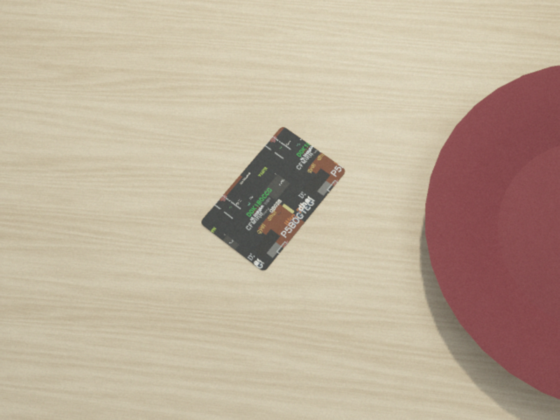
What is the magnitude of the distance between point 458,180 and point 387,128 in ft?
0.206

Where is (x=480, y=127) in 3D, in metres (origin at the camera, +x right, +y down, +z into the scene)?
(0.126, -0.052, 0.482)

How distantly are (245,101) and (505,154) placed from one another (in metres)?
0.174

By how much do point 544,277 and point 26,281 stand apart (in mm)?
323

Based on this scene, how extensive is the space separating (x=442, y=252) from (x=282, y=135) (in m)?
0.132

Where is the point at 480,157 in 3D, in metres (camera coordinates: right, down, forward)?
(0.126, -0.033, 0.481)

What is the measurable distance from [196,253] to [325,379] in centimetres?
11.3

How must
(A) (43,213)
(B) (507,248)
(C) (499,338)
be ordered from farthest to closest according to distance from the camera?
(A) (43,213), (B) (507,248), (C) (499,338)

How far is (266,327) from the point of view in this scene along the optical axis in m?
0.470

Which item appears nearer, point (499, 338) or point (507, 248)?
point (499, 338)

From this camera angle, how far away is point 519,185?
48.3cm

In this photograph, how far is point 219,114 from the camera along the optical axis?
1.706ft

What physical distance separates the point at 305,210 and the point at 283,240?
0.95 inches

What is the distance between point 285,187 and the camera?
498 millimetres

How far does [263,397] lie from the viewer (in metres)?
0.456

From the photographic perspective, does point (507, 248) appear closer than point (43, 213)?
Yes

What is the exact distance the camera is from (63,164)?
1.695 feet

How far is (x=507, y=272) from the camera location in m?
0.465

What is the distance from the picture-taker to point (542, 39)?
0.520 meters

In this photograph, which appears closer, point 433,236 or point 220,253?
point 433,236

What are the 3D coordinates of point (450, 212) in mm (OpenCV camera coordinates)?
(104, 1, 468)

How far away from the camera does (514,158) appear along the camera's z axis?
0.486 m

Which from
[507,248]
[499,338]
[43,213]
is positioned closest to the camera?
[499,338]
